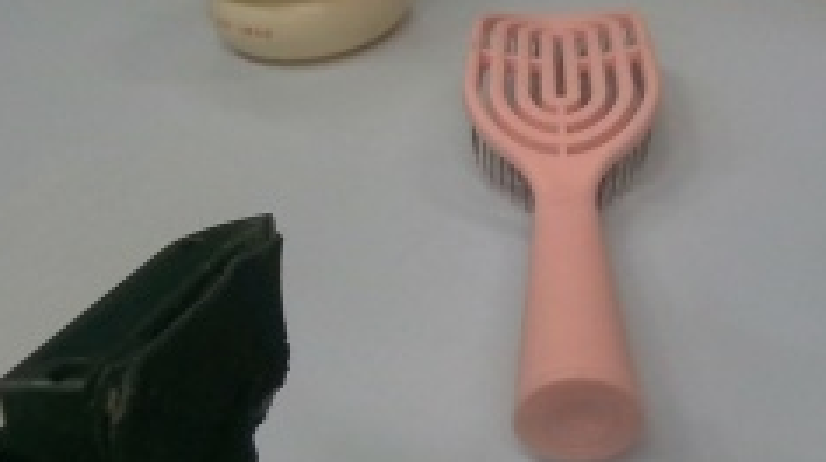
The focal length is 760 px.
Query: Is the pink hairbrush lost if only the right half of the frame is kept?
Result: no
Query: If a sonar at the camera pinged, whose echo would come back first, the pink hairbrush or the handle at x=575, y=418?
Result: the handle
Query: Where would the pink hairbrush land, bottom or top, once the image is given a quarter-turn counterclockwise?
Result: top
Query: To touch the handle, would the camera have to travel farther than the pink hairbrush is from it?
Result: no
